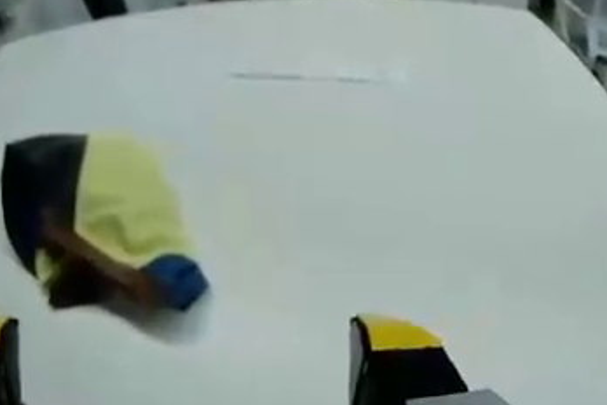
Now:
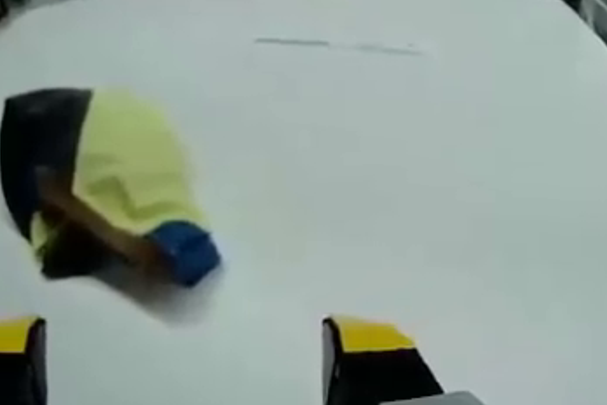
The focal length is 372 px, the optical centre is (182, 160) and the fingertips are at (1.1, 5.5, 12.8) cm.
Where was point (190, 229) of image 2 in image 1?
[183, 261]
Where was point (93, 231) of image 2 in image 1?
[94, 265]
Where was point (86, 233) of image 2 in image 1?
[88, 266]
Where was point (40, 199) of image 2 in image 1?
[44, 238]
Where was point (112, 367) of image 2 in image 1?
[120, 383]
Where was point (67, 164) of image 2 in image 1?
[68, 206]
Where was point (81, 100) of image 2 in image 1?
[77, 146]
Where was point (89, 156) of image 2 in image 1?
[88, 197]
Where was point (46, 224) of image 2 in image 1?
[50, 259]
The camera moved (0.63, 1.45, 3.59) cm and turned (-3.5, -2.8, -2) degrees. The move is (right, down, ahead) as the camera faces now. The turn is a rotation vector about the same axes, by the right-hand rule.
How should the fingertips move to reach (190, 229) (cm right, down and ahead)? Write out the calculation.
Same point in image 1: (183, 261)
Lens distortion: small
Without the rotation = (183, 261) rotated by (3.5, 2.8, 2) degrees = (198, 237)
Shift in x = 198 - 190 = 8 px, too small to triangulate
Depth by eye ≈ 25.0 cm
Right of the camera = (x - centre x) · depth / focal length = (190 - 182) · 25.0 / 372 = 0.5 cm
Down from the camera = (y - centre y) · depth / focal length = (229 - 160) · 25.0 / 372 = 4.6 cm
Offset = (right, down, depth) - fingertips = (0.5, 4.6, 25.0) - (1.1, 5.5, 12.8) = (-0.6, -0.9, 12.2) cm
Is that point where the fingertips would close? no
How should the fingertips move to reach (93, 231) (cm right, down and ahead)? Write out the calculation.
Same point in image 1: (94, 265)
Lens distortion: too large to triangulate
Depth by eye ≈ 26.6 cm
Right of the camera ≈ -6.6 cm
Down from the camera ≈ 5.2 cm
Offset = (right, down, depth) - fingertips = (-6.6, 5.2, 26.6) - (1.1, 5.5, 12.8) = (-7.7, -0.3, 13.8) cm
Is that point where the fingertips would close? no
